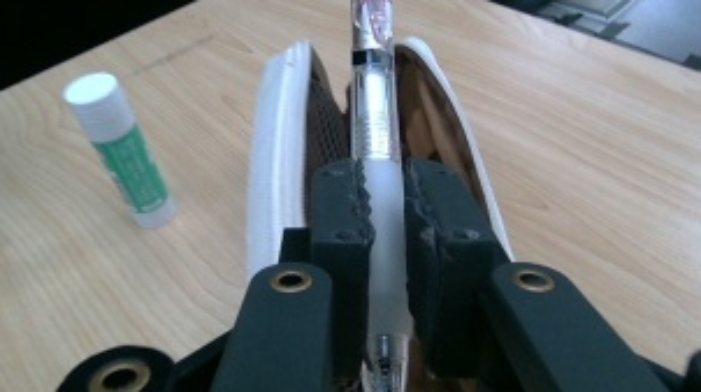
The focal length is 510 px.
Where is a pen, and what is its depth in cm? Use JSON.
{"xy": [391, 321], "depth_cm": 9.1}
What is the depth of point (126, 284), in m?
0.278
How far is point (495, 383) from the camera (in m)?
0.071
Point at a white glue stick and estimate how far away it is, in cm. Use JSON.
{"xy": [96, 100], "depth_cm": 23.8}
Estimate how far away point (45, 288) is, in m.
0.280
